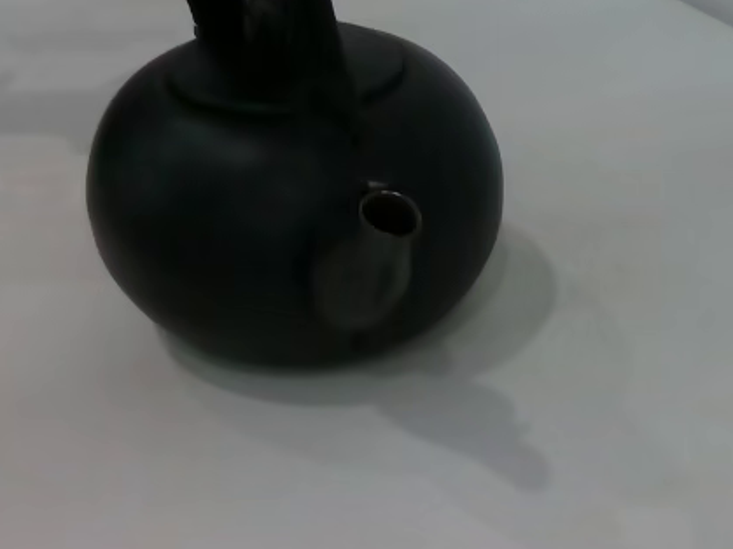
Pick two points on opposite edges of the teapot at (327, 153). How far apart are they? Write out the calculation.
Actual span: about 12.3 cm
Opposite edges: (124, 85), (500, 212)
Span in the image = sqrt((500 - 124)^2 + (212 - 85)^2) = 397 px
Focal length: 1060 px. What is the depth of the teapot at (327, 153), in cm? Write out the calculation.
Distance = focal length * actual span / span in the image = 1060 * 12.3 / 397 = 32.8 cm
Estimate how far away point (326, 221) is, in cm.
29.4
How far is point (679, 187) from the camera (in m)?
0.444
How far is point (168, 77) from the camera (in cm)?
32.2
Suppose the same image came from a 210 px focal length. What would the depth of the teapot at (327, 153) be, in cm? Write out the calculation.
Distance = focal length * actual span / span in the image = 210 * 12.3 / 397 = 6.5 cm
